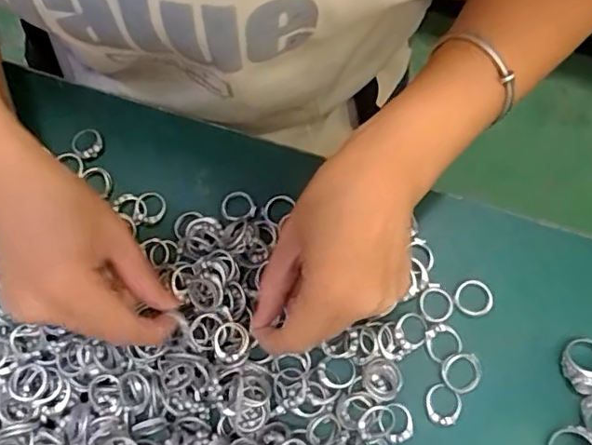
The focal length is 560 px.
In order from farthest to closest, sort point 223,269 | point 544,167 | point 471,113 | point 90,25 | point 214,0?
point 544,167 → point 223,269 → point 471,113 → point 90,25 → point 214,0

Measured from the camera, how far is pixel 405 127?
282 mm

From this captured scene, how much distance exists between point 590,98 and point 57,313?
1122mm

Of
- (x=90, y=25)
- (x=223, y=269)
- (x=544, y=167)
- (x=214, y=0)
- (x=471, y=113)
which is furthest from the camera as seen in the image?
(x=544, y=167)

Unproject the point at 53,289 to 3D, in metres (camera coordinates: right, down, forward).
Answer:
(-0.113, 0.031, 0.263)

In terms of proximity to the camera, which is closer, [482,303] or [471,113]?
[471,113]

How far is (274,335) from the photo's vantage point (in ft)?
0.950

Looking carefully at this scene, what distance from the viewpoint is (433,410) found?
0.326 m

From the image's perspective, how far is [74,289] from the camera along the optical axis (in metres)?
0.265

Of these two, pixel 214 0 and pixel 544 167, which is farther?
pixel 544 167

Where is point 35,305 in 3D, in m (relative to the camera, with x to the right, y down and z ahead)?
(-0.122, 0.039, 0.265)

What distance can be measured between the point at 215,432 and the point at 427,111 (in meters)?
0.214

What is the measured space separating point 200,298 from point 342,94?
19.2 centimetres

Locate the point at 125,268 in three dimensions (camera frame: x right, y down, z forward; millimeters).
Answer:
(-90, 24, 297)

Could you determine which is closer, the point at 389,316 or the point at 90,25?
the point at 90,25

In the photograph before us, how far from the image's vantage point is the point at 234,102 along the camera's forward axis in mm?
322

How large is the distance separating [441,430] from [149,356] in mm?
174

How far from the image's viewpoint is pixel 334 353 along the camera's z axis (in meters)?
0.330

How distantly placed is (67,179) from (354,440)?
0.212 meters

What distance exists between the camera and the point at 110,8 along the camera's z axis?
9.50 inches

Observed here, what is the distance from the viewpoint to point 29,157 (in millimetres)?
290

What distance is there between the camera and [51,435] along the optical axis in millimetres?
319

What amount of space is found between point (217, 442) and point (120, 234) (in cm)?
12.9
